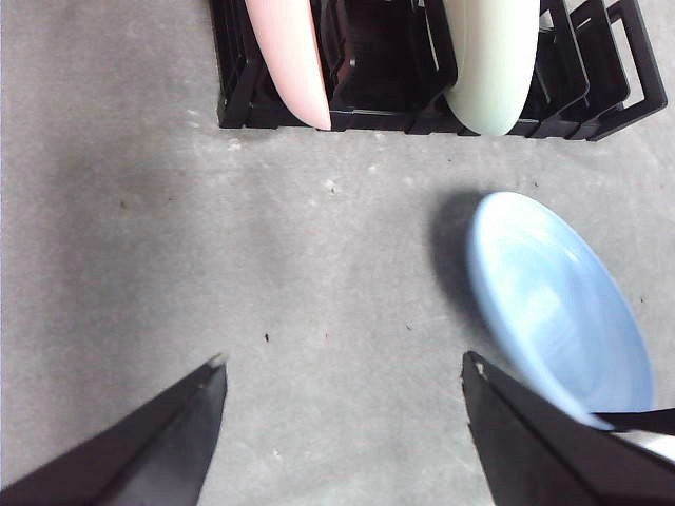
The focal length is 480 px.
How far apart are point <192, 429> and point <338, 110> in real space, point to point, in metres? 0.295 metres
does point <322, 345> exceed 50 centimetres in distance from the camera no
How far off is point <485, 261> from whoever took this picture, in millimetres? 359 millimetres
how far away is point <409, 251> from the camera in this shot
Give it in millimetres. 384 millimetres
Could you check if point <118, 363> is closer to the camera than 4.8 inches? no
